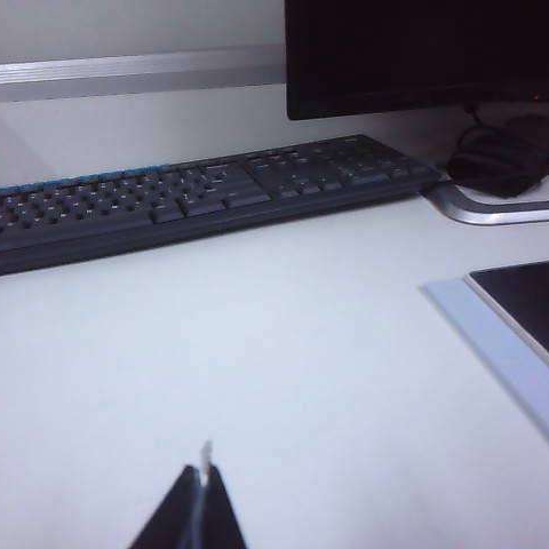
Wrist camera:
Q: If the gripper moves 100 millimeters in the direction it points, is it still short of the dark keyboard @ (153,207), or not?
[1] Yes
[2] No
A: [1] Yes
Q: side-to-side offset of the dark keyboard @ (153,207) from fingertips
[1] left 70 millimeters
[2] right 70 millimeters
A: [1] left 70 millimeters
